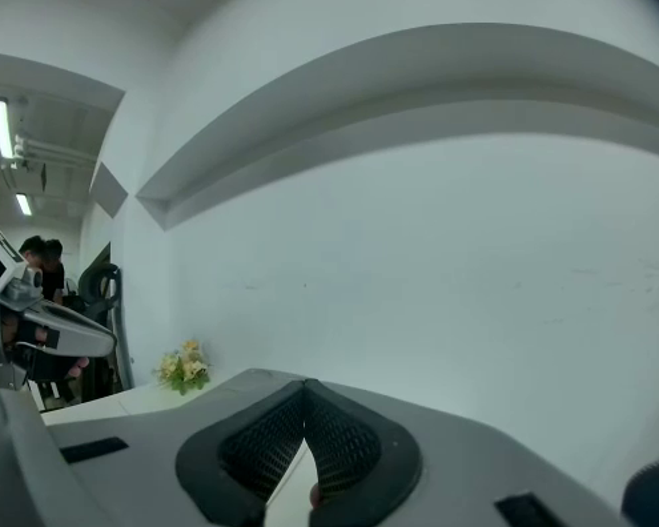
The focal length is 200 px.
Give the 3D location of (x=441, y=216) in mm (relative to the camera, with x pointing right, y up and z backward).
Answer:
(212, 91, -363)

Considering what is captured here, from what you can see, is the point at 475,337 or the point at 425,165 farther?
the point at 425,165

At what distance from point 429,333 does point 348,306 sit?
0.17 metres

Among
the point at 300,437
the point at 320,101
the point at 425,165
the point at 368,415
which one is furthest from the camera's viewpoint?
the point at 320,101

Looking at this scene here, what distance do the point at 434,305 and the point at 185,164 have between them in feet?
2.70

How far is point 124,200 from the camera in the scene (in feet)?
2.08

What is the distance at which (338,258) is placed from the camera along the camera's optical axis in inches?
17.15

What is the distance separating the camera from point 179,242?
700 millimetres

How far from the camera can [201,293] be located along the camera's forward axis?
617 mm

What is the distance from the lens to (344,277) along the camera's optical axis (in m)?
0.43

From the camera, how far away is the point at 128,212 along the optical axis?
1.998ft

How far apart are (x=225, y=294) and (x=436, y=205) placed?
59.7 cm

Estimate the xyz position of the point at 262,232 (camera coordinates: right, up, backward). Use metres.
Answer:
(-0.177, 0.086, -0.521)

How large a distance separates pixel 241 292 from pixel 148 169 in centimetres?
64.6

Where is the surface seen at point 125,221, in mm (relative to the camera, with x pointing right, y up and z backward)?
(-844, 202, -599)

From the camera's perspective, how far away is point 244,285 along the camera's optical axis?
1.756 feet

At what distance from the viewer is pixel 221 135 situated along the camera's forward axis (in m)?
0.47

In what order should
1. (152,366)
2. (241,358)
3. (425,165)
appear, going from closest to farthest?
(425,165)
(241,358)
(152,366)

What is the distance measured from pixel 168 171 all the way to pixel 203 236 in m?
0.28

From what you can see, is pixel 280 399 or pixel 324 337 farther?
pixel 324 337

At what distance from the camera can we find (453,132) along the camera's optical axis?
358mm

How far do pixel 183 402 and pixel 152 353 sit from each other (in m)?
0.48

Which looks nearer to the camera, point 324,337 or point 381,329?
point 381,329
